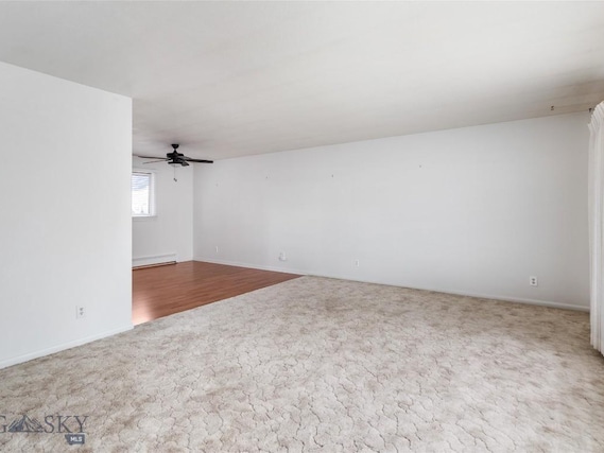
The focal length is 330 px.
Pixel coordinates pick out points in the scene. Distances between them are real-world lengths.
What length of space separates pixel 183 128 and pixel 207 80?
2.02 m

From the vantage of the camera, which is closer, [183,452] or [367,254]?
[183,452]

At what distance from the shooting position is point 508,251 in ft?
15.0

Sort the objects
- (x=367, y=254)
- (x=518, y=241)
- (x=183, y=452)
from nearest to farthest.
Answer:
(x=183, y=452), (x=518, y=241), (x=367, y=254)

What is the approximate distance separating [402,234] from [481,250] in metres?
1.16

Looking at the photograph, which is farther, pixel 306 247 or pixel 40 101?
pixel 306 247

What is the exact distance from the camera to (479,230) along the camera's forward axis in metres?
4.76

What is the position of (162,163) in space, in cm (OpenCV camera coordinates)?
(-328, -147, 765)

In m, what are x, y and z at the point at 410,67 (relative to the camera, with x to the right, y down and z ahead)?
(0.91, -1.34, 2.74)

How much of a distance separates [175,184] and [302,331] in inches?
235

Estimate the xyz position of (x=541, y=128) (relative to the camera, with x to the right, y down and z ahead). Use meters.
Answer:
(3.14, -1.28, 4.29)

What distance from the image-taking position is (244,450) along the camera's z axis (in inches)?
67.6

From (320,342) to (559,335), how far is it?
2.43 meters

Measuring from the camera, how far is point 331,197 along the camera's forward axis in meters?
6.18

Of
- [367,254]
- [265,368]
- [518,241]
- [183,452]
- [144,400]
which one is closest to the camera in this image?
[183,452]

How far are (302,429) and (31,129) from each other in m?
3.16

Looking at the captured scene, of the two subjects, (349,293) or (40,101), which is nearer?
(40,101)

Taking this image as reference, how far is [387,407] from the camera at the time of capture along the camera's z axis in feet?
6.89

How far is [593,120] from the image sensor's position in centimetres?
302

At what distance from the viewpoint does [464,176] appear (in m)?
4.85

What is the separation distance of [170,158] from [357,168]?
10.9ft

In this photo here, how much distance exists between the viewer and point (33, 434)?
1827 mm

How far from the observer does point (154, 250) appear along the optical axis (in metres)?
7.60
